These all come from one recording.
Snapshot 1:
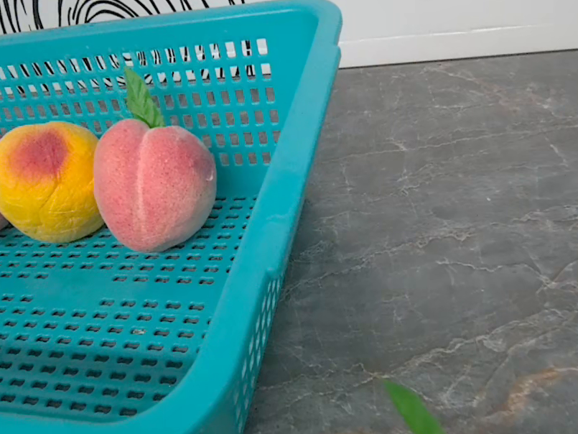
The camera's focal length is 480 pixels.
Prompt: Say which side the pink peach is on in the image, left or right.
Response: left

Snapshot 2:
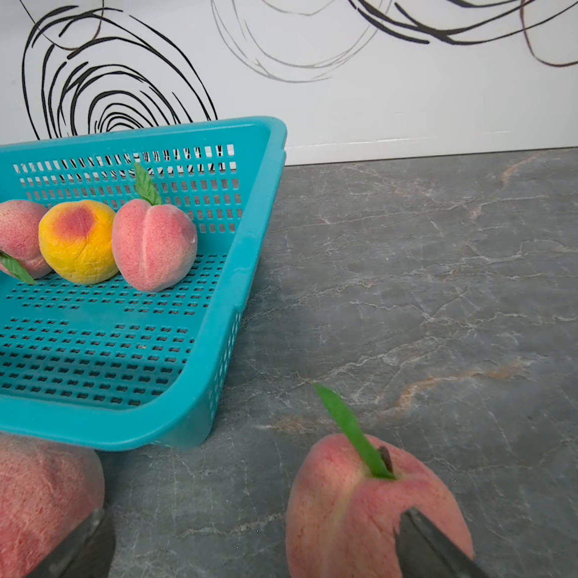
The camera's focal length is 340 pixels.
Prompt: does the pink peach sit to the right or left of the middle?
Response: left

